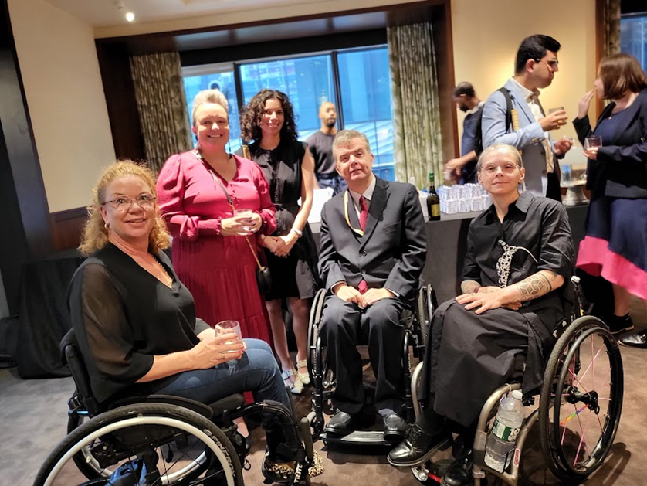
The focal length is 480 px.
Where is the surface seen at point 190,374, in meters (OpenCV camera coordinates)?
(-0.40, 0.40, 1.46)

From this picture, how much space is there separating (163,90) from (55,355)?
3.73m

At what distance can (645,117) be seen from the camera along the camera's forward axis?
8.03 feet

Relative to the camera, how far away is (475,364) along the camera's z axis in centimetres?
155

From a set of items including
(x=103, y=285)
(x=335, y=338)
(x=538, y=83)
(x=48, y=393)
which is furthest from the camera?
(x=48, y=393)

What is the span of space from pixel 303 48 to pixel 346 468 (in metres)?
5.13

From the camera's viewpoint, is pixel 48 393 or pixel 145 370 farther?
pixel 48 393

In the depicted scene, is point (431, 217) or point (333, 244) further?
point (431, 217)

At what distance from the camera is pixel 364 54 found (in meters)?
6.72

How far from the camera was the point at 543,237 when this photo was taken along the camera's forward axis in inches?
69.5

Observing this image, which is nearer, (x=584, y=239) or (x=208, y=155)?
(x=208, y=155)

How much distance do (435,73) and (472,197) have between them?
3333 mm

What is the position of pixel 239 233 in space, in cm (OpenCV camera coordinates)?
(-35, -4, 202)

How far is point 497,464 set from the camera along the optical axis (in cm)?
150

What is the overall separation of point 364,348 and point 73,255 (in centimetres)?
208

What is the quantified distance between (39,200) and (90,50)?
1933mm

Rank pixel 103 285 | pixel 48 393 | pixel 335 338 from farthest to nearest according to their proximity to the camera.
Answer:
pixel 48 393
pixel 335 338
pixel 103 285

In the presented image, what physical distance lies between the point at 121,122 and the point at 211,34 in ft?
4.57

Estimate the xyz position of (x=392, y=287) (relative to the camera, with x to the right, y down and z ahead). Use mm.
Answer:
(292, 189, 2047)

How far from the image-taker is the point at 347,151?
212 cm

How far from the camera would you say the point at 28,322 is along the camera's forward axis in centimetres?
313

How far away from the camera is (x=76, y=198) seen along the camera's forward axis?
4277mm

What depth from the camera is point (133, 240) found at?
1.53 m
